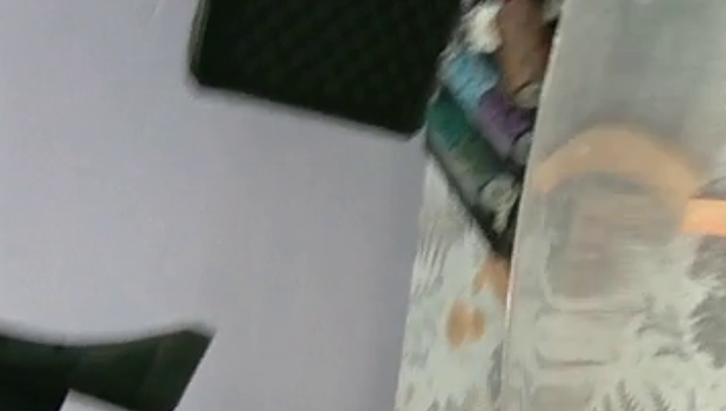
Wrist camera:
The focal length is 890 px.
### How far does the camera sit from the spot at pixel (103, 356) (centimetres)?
46.0

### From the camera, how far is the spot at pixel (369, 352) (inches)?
38.3

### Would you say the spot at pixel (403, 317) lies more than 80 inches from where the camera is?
No.

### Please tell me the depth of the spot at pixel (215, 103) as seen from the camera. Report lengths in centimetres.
92.1

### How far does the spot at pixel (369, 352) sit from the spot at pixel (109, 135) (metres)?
0.338

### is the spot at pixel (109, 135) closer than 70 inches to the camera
Yes.

